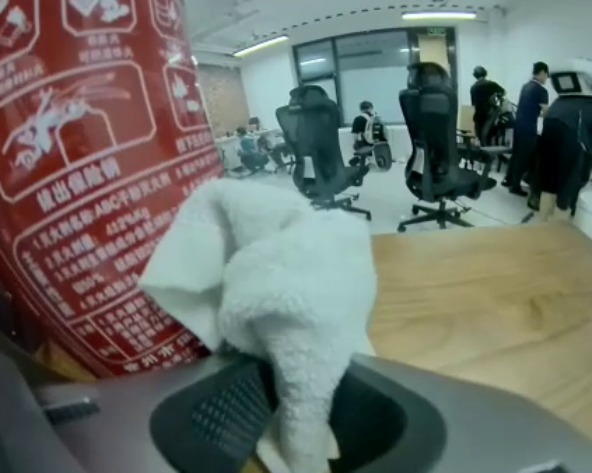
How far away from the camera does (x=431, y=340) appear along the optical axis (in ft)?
0.56

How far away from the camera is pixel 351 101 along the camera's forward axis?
3.96 metres

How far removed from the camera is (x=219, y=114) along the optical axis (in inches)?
160.15

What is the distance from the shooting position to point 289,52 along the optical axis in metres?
3.63

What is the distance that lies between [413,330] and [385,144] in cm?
330.2

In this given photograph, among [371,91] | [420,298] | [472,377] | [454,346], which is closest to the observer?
[472,377]

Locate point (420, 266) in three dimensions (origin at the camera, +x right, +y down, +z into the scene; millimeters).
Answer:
(170, 41, 260)

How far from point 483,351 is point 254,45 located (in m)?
5.08

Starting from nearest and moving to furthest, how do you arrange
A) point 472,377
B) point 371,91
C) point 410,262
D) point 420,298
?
point 472,377
point 420,298
point 410,262
point 371,91

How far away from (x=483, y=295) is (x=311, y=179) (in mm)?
1508

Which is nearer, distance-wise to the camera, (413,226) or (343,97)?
(413,226)

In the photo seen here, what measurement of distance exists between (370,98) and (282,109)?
355.4 centimetres

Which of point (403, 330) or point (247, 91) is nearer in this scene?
point (403, 330)

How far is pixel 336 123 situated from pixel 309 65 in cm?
387.5

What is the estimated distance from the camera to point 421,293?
0.731 feet

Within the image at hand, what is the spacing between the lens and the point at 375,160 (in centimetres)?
301.0

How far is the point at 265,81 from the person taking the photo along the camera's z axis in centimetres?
411.9

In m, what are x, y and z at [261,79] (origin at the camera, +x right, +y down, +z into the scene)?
(-0.806, -3.578, 4.111)

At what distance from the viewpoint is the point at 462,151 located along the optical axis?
2058 millimetres

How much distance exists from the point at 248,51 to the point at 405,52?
3.13 meters

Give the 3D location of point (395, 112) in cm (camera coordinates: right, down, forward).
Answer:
(205.7, -258.7, 376.7)

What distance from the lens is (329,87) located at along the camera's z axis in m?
3.95

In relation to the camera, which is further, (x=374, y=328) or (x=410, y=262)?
(x=410, y=262)
